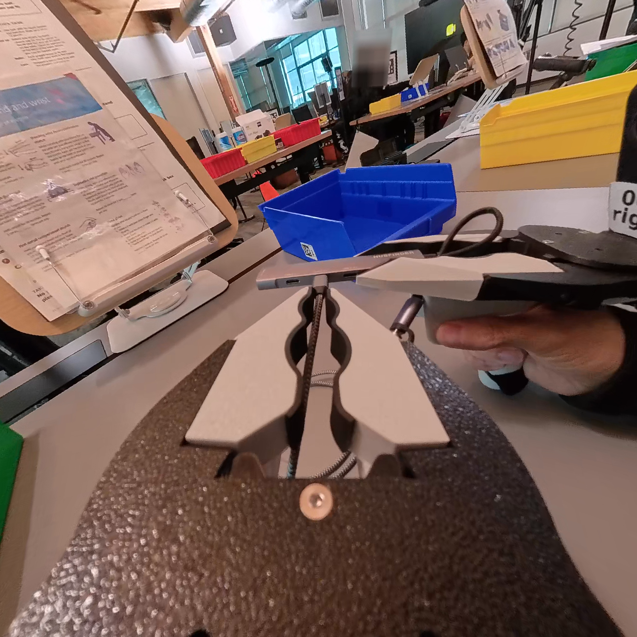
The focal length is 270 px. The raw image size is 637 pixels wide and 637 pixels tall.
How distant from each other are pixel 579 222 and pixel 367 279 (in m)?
0.411

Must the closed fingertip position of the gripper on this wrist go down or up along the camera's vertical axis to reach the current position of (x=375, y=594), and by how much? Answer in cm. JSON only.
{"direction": "down", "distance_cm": 5.6}

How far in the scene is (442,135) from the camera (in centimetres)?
108.7

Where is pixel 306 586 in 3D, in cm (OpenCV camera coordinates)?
(-0.2, 4.1, 4.1)

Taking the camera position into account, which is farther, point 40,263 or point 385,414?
point 40,263

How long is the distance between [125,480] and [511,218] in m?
0.545

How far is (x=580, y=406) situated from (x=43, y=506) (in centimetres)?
46.8

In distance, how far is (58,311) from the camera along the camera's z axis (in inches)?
13.33

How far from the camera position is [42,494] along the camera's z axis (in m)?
0.269

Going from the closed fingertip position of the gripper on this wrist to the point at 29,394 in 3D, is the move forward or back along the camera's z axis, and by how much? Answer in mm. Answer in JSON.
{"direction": "forward", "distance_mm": 269}

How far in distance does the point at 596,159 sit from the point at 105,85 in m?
0.878

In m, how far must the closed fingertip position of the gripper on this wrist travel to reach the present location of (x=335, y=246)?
0.249

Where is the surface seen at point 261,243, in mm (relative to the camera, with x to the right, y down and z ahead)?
(-140, -186, 663)

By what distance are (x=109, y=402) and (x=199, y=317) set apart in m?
0.172

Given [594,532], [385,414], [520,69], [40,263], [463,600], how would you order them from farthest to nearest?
[520,69] > [40,263] > [594,532] > [385,414] > [463,600]

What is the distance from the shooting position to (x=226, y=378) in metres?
0.081

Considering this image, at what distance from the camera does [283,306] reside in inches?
4.57

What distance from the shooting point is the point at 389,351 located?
0.092 meters

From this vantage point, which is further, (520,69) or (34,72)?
(520,69)

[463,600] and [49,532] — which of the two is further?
[49,532]

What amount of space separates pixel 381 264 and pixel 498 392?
0.528 ft

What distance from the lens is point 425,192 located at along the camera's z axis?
1.467 feet

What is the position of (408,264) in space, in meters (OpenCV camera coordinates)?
(0.050, -0.030, 0.148)

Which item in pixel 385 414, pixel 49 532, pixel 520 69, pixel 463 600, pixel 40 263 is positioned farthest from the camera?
pixel 520 69

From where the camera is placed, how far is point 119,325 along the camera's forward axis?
0.517 metres

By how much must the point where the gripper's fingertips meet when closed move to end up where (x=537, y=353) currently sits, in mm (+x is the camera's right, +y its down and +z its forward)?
(130, 35, 6)

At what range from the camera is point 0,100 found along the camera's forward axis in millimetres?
343
